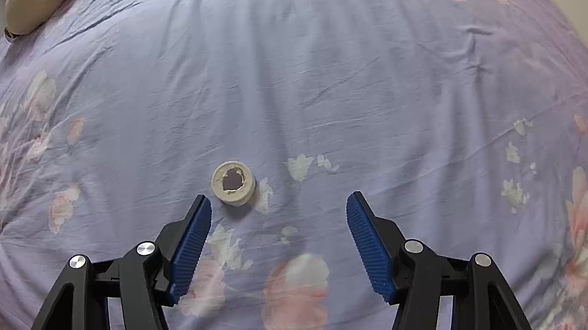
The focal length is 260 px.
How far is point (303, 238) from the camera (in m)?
0.197
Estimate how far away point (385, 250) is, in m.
0.077
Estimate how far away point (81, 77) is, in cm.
33.4
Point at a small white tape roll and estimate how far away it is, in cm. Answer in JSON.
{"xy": [232, 182], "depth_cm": 22.4}
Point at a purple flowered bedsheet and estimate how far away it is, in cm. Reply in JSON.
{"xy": [328, 43], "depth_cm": 29.9}
